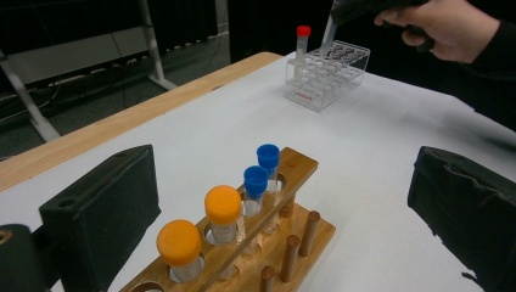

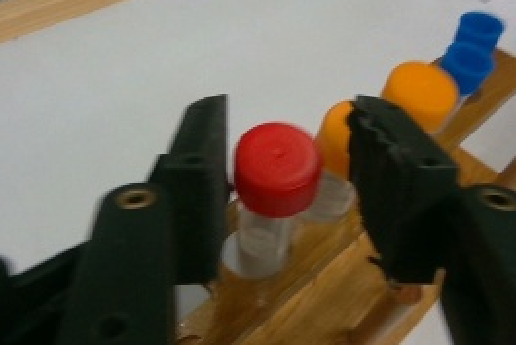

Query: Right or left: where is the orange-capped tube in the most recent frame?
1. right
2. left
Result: 1. right
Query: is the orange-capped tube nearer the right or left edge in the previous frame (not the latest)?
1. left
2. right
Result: 1. left
